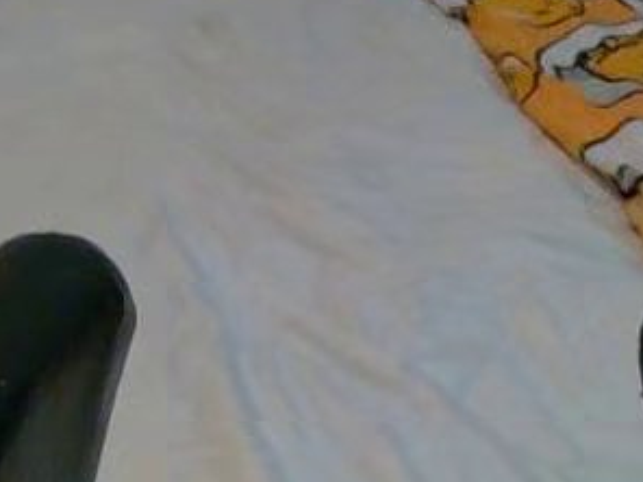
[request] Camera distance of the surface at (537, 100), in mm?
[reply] I'd say 730 mm.
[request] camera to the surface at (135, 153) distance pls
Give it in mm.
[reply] It's 659 mm away.
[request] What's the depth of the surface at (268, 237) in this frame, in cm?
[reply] Depth: 55.4 cm.
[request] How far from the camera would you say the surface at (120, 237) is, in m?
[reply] The depth is 0.553 m.
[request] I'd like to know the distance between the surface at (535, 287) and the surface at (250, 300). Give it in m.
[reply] Straight line: 0.162 m.
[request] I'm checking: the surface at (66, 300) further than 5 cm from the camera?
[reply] Yes
